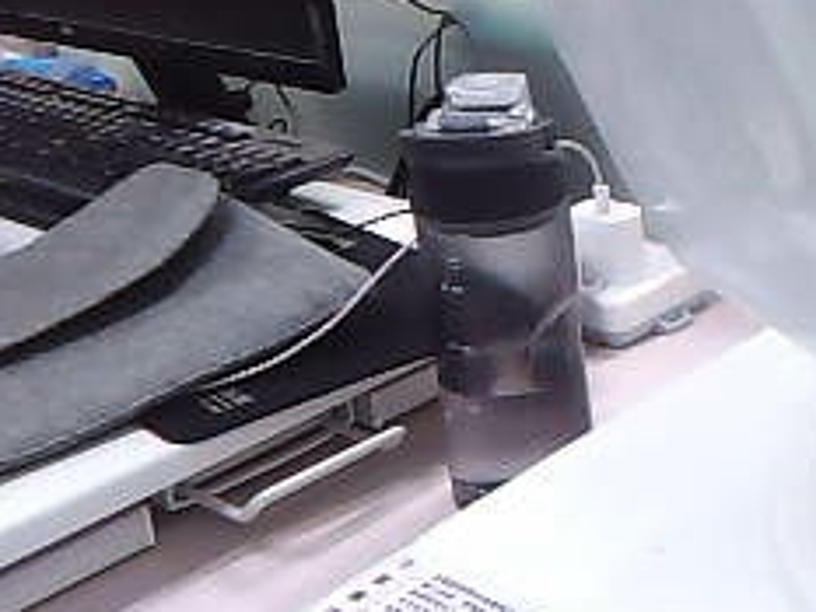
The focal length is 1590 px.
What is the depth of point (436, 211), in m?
0.686
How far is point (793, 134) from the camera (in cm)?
21.5
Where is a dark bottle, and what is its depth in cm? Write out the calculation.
Location: (488, 187)
Edge pixels: (438, 292), (577, 273)
Size in pixels = sqrt((577 - 438)^2 + (292 - 273)^2) = 140 px
Actual size ≈ 6.2 cm
Distance = focal length * actual size / size in pixels = 1590 * 6.2 / 140 = 70.4 cm
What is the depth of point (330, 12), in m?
0.913
